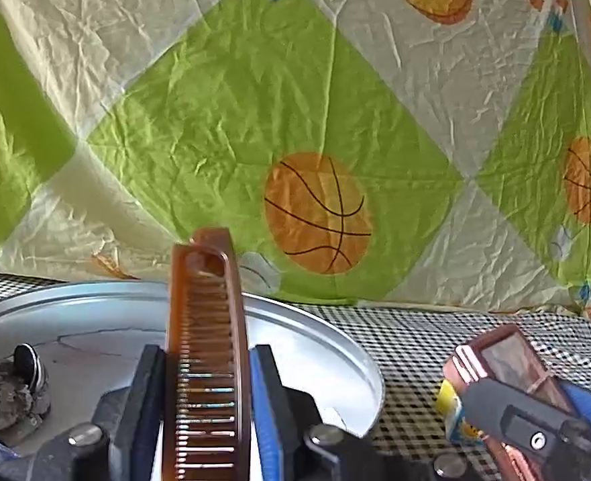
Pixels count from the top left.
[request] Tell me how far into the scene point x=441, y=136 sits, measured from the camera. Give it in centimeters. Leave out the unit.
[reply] 56.6
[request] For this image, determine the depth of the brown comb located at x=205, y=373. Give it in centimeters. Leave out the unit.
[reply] 11.1
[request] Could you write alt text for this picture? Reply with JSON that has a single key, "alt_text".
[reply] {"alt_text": "A robot gripper holds a brown comb upright in front of a round silver metal dish on a black and white checked cloth, with a green and cream sheet printed with basketballs hanging behind."}
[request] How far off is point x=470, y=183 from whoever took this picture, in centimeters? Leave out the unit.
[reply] 59.0
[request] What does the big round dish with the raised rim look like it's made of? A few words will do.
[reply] Shiny silver metal
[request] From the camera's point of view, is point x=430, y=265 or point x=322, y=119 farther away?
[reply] point x=430, y=265
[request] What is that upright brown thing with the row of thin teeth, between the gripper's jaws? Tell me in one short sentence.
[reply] It's a brown comb.
